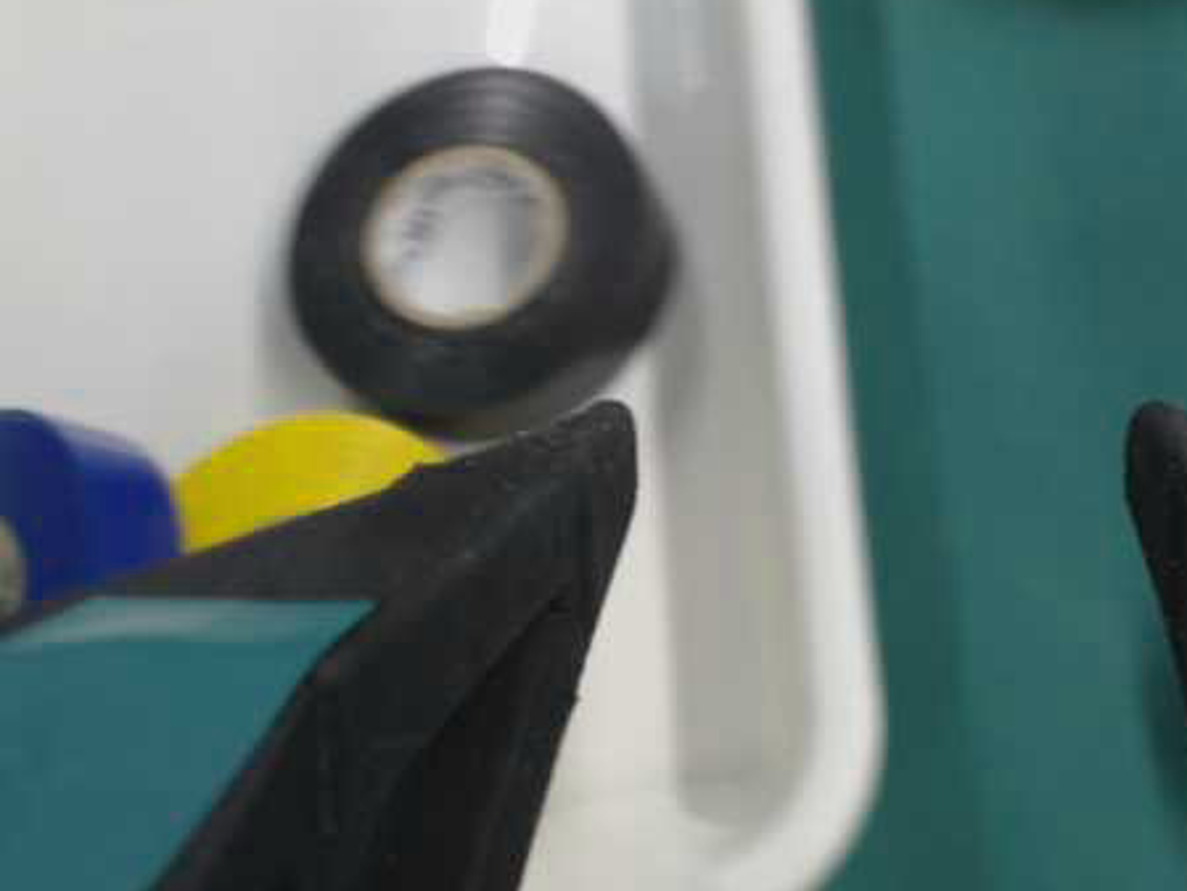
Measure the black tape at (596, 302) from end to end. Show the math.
True size ≈ 7.0 cm
Edge pixels: (292, 278), (658, 207)
Size in the image = sqrt((658 - 292)^2 + (278 - 207)^2) = 373 px
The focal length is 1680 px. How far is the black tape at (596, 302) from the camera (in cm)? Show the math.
Distance from the camera = focal length * true size / size in the image = 1680 * 7.0 / 373 = 31.5 cm
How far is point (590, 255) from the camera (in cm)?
30.9
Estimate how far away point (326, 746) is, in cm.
9.6
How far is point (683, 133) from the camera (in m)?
0.34
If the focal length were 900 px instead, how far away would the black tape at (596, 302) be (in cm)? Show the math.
Distance from the camera = focal length * true size / size in the image = 900 * 7.0 / 373 = 16.9 cm
